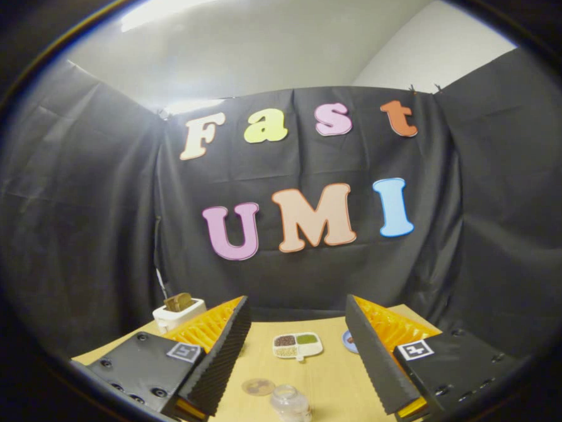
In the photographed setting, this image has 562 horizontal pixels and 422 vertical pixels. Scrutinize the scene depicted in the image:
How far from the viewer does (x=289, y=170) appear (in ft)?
3.164

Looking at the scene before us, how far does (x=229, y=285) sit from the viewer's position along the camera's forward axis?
94.7 centimetres

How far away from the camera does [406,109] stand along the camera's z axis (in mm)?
906

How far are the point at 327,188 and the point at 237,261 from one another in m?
0.577

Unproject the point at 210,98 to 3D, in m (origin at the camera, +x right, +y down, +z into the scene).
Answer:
(-0.554, -0.961, 1.259)

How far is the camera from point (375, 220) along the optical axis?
844 millimetres

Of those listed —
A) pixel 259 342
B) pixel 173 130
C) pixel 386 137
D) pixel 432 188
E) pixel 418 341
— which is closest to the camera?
pixel 418 341

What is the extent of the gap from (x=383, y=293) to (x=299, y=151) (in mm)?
865

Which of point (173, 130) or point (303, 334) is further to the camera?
point (173, 130)

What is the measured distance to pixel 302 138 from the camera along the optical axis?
3.247ft

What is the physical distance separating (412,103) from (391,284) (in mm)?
1191

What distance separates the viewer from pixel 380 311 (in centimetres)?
10.5

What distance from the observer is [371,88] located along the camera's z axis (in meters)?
0.982

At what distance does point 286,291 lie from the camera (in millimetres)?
885

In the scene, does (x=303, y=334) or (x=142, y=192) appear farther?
(x=142, y=192)

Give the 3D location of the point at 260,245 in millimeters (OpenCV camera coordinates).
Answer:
(-96, 181, 934)

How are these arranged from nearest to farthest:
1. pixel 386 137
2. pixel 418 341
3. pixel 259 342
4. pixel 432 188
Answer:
pixel 418 341 → pixel 259 342 → pixel 432 188 → pixel 386 137

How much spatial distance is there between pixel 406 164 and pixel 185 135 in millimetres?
1290

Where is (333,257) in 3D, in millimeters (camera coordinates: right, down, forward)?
(226, 233, 856)

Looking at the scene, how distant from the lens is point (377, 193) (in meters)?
0.862

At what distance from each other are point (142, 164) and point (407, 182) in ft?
4.861

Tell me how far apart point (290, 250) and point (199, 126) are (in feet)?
3.364
